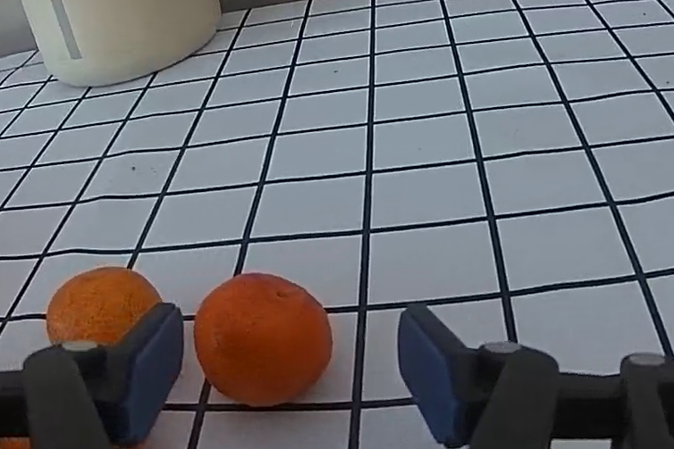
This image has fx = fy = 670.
Would a leftward swipe starting at the small round orange mandarin near column 101, row 303, as seen by the camera, head toward the small orange fruit near column 260, row 330?
A. no
B. yes
Answer:
A
Suppose a detector swapped the horizontal pixel positions of the small round orange mandarin near column 101, row 303 and the small orange fruit near column 260, row 330, with x growing rightward. Would the x-value it gives the small orange fruit near column 260, row 330 be too large or too small?
A. too large
B. too small
Answer:
B
